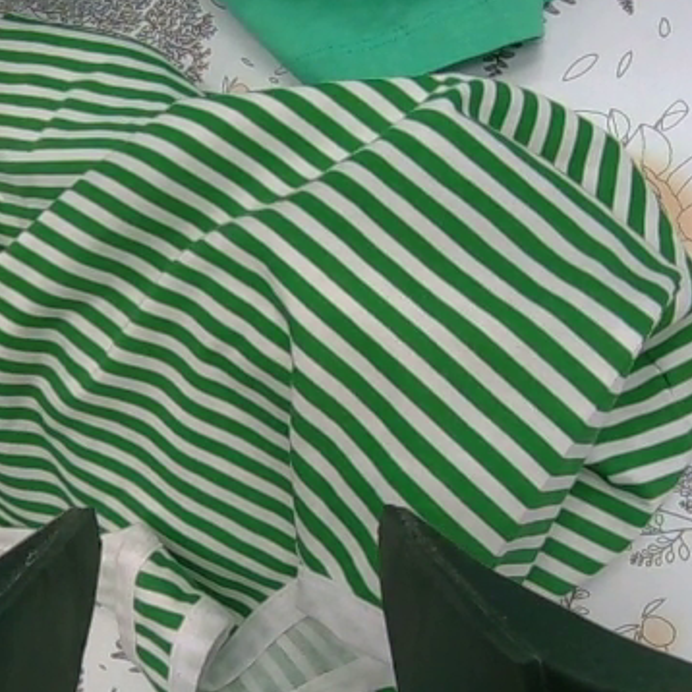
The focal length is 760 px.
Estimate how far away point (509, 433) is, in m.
0.185
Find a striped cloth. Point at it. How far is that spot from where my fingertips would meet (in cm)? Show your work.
Where the fingertips would meet: pixel (237, 526), depth ≈ 14.9 cm
Striped cloth: pixel (232, 323), depth ≈ 23.0 cm
Ahead = object depth - fingertip depth = 23.0 - 14.9 = 8.1 cm
Right of the fingertips ≈ -0.2 cm
Down from the fingertips ≈ -5.1 cm
Total distance = √(ahead² + right² + down²) = √(8.1² + (-0.2)² + (-5.1)²) = 9.6 cm
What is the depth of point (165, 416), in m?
0.257
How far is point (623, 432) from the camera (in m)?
0.219
